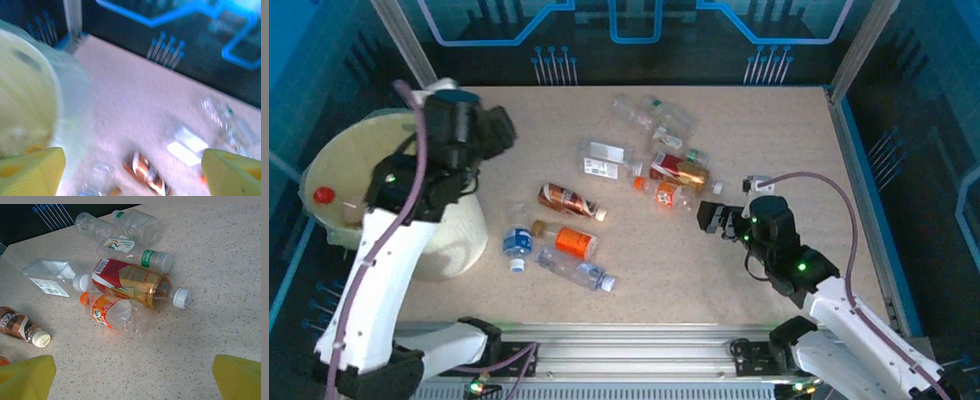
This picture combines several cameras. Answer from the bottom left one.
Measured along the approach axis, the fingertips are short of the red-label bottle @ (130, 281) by 18.4 centimetres.
